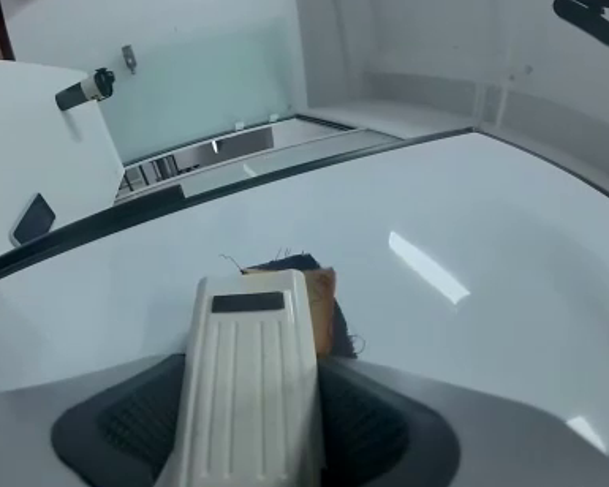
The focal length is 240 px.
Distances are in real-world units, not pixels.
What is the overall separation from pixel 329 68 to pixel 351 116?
2.425 feet

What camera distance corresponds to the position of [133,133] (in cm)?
146.7

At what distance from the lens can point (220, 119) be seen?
5.943ft

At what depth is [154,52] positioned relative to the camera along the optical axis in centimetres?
124.5

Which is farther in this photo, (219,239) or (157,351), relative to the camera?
(219,239)

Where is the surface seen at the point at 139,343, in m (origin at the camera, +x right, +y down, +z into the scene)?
(-0.094, 0.061, 0.112)

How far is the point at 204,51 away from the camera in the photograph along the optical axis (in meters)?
1.45

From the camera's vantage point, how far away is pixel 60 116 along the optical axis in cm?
45.9

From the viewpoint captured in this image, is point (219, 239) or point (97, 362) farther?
point (219, 239)

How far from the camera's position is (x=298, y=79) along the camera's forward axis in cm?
201.1

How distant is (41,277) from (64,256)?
0.105ft

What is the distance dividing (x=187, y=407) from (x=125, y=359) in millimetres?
66

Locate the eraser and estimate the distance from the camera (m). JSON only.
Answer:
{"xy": [247, 394], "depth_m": 0.078}

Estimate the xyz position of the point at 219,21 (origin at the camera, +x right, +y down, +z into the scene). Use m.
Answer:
(-0.562, -1.749, 1.376)

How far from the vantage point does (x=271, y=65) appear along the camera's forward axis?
71.03 inches

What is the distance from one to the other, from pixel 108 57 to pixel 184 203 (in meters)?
1.97

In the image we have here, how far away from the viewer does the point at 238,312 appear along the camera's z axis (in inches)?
3.72

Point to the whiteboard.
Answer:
(513,299)

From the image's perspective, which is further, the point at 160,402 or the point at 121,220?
the point at 121,220
